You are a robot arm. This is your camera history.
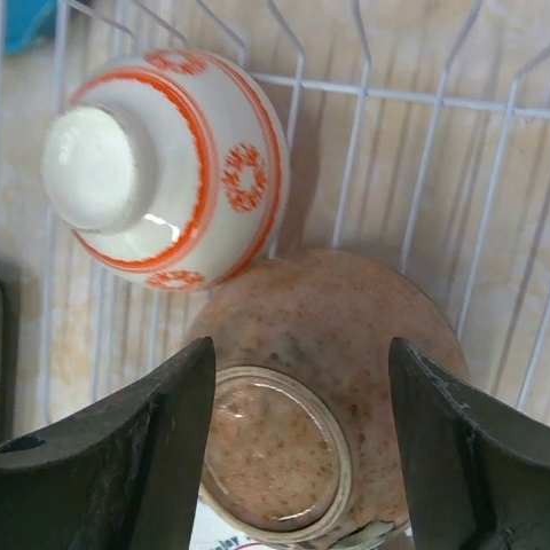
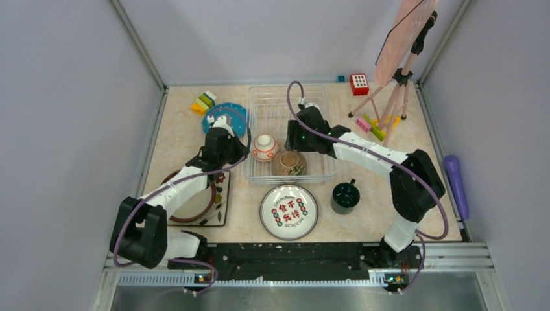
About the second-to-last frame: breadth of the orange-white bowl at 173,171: 98 millimetres
